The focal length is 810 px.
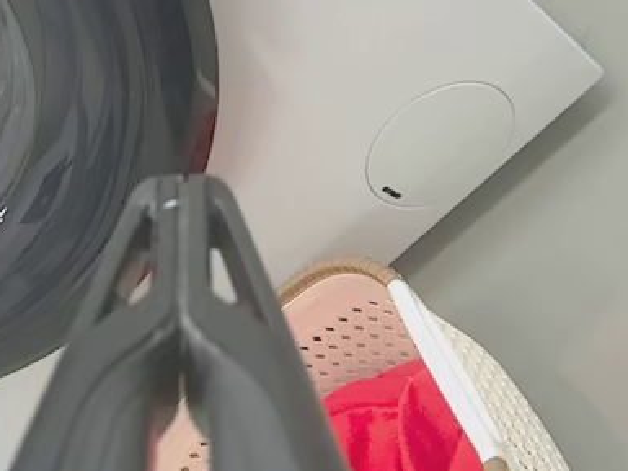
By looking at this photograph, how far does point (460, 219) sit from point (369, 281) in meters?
0.190

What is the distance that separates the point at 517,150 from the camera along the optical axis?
0.600m

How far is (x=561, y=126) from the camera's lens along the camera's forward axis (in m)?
0.635

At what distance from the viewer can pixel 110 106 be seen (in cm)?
44.4

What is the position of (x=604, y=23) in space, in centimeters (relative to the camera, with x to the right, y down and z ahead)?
(22.3, -16.5, 64.5)

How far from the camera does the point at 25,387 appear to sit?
0.586m

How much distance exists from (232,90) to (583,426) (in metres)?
0.300

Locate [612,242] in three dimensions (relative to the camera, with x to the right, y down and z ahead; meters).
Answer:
(0.197, 0.003, 0.568)

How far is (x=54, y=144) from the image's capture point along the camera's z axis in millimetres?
459

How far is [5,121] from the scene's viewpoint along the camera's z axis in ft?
1.513

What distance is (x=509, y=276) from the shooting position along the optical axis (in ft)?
2.007

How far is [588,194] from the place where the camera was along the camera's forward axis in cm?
59.6

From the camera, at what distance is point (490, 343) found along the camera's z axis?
59.8 centimetres

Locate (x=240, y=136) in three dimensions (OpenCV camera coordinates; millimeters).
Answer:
(-47, -64, 511)
